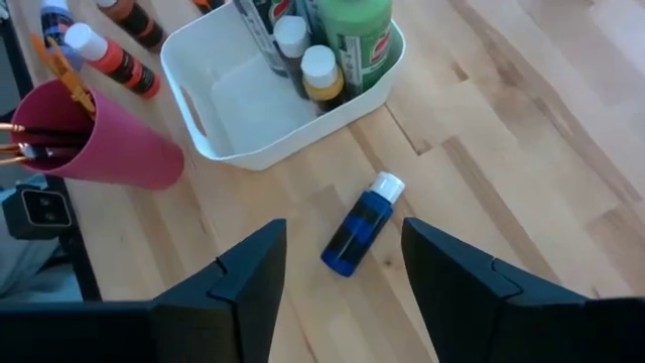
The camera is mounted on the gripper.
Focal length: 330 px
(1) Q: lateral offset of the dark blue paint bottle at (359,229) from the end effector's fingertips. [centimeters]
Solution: 2.2 right
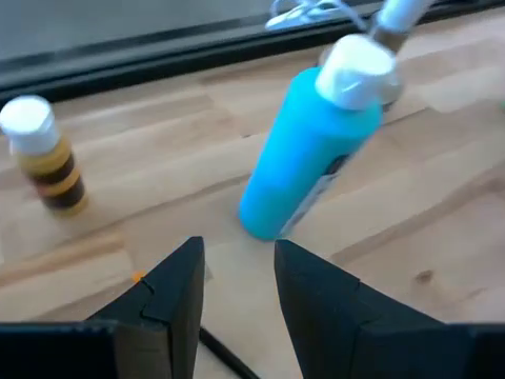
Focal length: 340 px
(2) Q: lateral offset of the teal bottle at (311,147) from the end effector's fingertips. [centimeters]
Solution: 4.2 right
